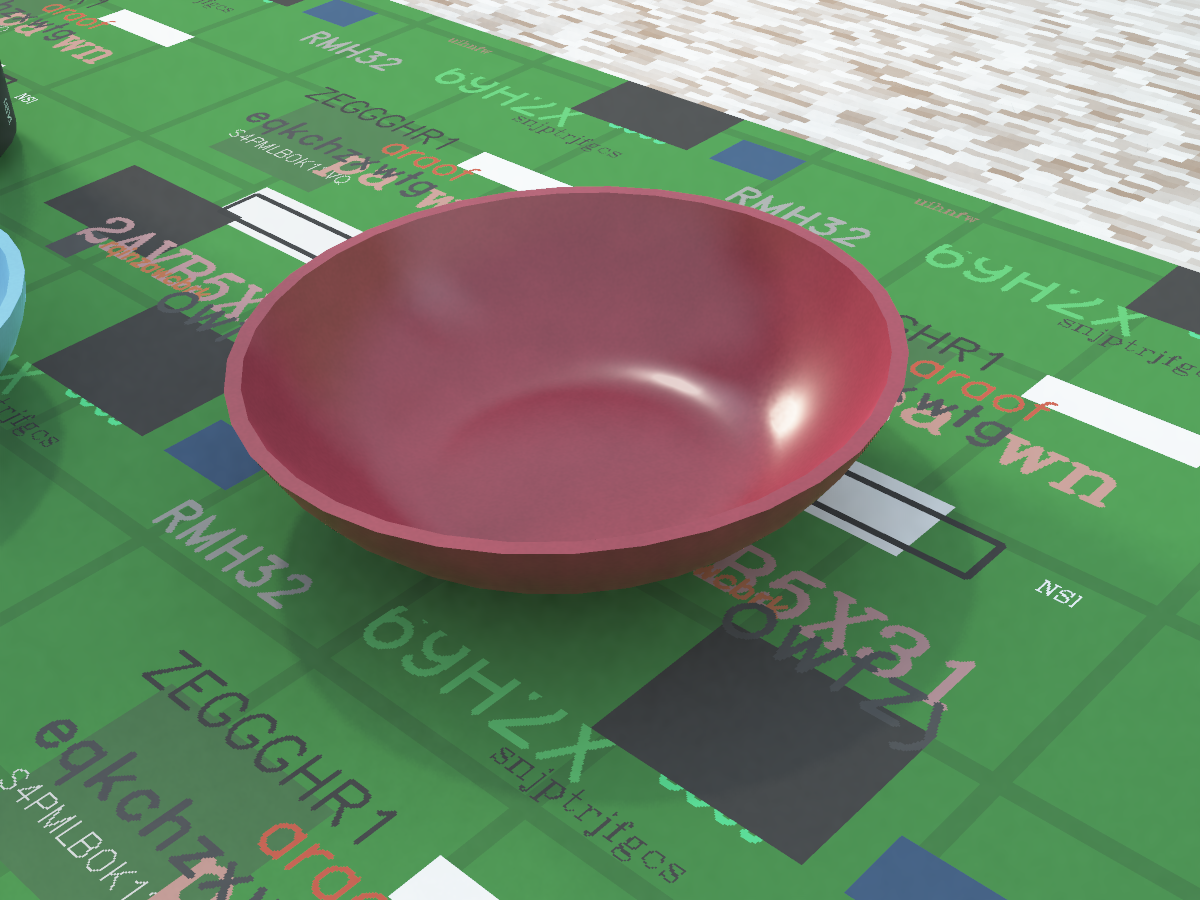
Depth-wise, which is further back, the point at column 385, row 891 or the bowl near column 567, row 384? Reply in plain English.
The bowl near column 567, row 384 is farther.
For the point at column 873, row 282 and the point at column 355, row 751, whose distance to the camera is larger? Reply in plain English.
Looks like the point at column 873, row 282.
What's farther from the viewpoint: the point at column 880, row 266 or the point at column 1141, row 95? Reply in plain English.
My answer is the point at column 1141, row 95.
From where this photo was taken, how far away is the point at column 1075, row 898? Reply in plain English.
I'd estimate 24 cm.
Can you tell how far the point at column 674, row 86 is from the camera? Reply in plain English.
Somewhere near 218 cm.
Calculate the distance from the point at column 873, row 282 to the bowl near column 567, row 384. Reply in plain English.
Estimated: 7 cm.
